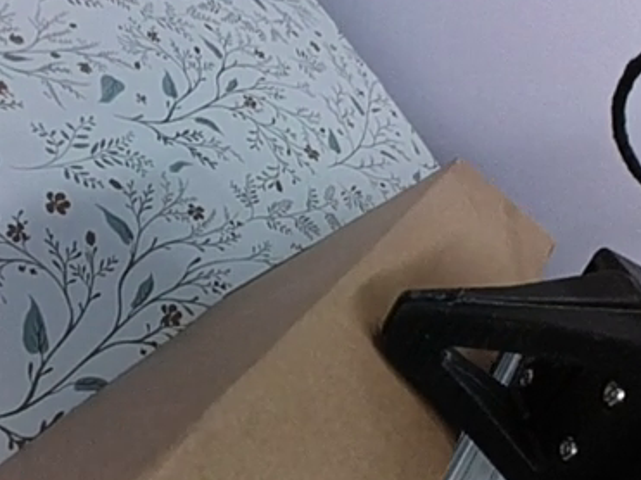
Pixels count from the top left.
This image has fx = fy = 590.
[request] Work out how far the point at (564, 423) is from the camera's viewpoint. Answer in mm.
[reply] 153
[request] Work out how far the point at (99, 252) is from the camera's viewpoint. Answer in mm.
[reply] 327
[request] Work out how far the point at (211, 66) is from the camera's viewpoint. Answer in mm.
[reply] 513
